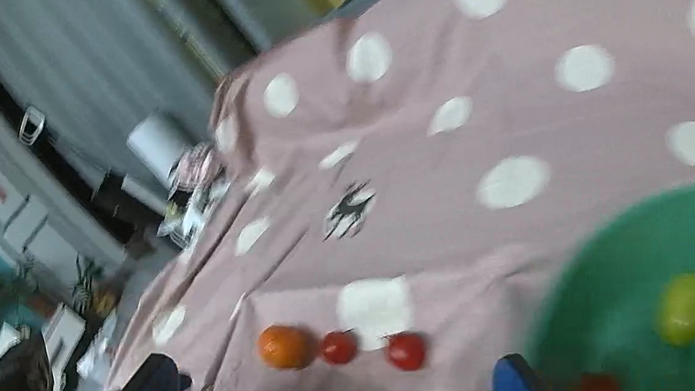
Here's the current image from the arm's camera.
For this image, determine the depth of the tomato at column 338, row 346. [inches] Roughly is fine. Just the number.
12
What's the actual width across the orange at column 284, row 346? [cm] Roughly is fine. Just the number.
5
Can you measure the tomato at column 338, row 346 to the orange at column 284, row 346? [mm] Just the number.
49
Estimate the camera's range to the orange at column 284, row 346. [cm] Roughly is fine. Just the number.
31
